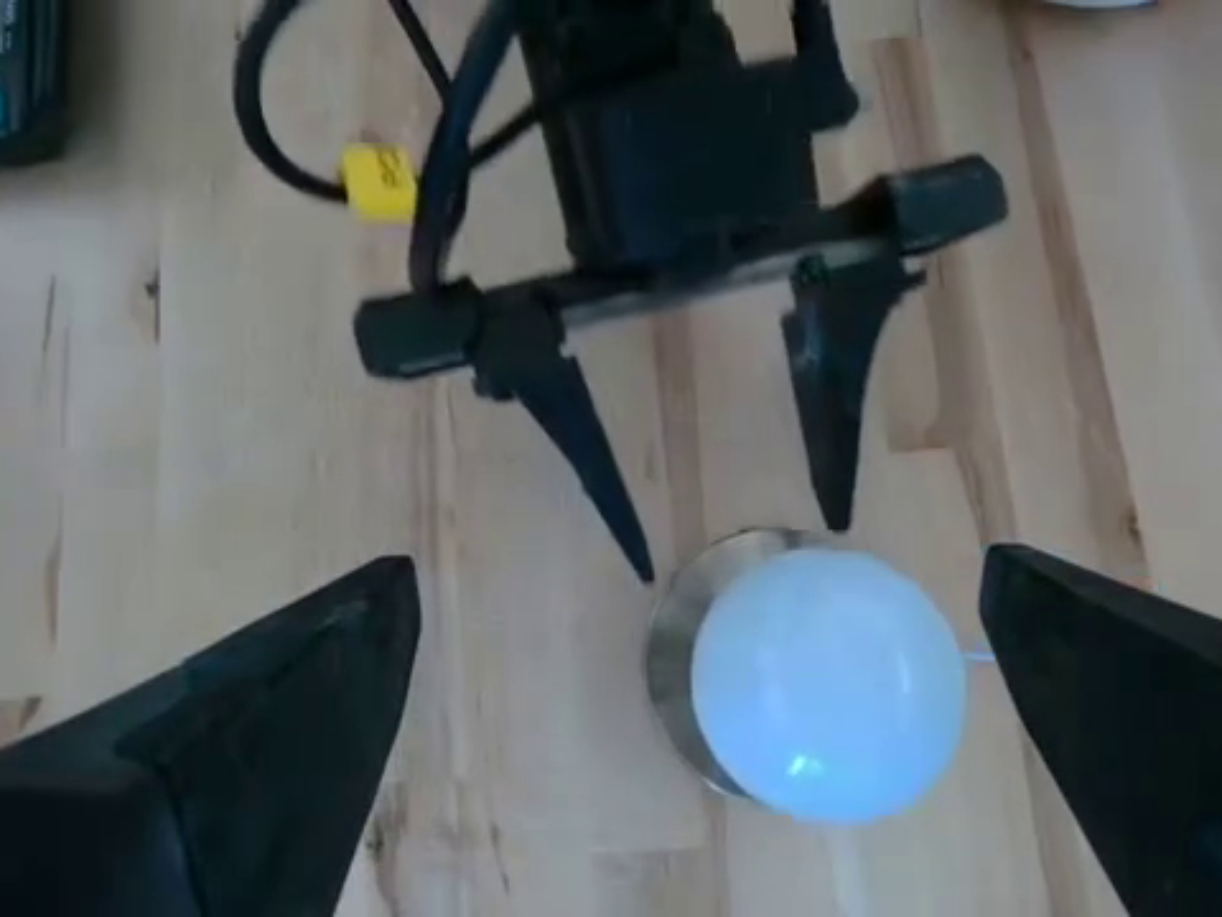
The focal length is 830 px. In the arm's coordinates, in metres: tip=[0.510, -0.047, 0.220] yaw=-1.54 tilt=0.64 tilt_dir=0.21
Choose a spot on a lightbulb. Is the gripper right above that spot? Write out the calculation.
Lightbulb: pixel (828, 678)
Spot straight below the gripper: (714, 634)
Error right in the image ≈ 0.024 m
Error up in the image ≈ -0.010 m
Image right, in the arm's axes = (cos(yaw), sin(yaw)) = (cos(-1.54), sin(-1.54)) = (0.031, -1.000)
Image up, in the arm's axes = (-sin(yaw), cos(yaw)) = (1.000, 0.031)
Move = error right × image right + error up × image up = 0.024 × (0.031, -1.000) + (-0.010) × (1.000, 0.031) = (-0.009, -0.024) m
Goal = tip + move = (0.510, -0.047) + (-0.009, -0.024) = (0.501, -0.071) m
Distance to move = √((-0.009)² + (-0.024)²) = 0.026 m
Lined up (within 0.02 m)? 0.026 ≥ 0.02, so no
